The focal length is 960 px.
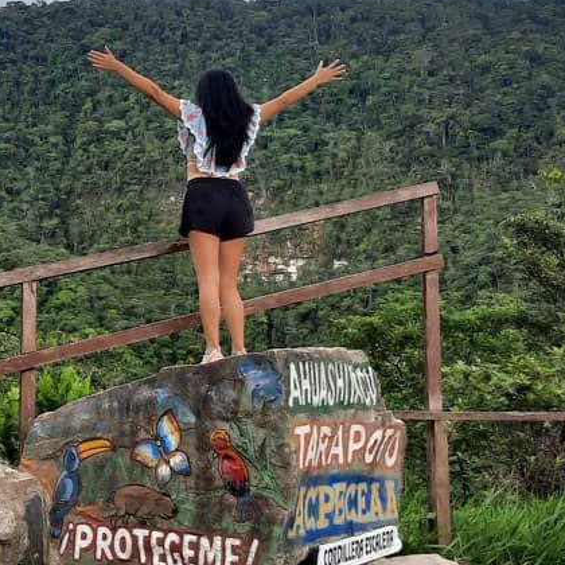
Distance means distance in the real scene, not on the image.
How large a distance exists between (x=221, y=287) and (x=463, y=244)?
18.0m

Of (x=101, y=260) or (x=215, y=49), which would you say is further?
(x=215, y=49)

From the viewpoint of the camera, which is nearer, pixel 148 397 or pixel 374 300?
pixel 148 397

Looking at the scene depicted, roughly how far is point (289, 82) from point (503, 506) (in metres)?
46.3

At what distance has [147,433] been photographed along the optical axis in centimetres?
370

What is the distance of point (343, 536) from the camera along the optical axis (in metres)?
3.89

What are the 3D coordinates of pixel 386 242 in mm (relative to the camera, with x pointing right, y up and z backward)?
(2376, 914, -22141)

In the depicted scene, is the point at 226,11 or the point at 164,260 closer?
the point at 164,260

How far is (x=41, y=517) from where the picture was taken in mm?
3653

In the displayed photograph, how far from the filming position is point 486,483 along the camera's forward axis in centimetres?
669

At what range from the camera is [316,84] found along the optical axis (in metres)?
3.94

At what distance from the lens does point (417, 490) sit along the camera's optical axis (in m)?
5.25

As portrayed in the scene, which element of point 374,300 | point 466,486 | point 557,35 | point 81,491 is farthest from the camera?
point 557,35

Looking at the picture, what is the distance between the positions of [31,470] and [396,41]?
2094 inches

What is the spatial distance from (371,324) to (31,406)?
5961 mm

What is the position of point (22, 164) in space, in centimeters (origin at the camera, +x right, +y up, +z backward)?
(-1128, 511, -4074)

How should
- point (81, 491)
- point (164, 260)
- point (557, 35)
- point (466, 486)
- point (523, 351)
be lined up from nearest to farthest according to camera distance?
point (81, 491)
point (466, 486)
point (523, 351)
point (164, 260)
point (557, 35)

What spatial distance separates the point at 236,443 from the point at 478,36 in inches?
2039

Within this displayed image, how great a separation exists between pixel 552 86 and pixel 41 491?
136 feet

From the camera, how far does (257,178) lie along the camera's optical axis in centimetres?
3367

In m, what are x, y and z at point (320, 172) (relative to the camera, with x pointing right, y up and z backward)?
(1.34, 3.88, -33.91)

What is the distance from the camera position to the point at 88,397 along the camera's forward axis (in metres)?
3.74

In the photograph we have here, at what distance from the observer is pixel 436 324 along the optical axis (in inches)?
175
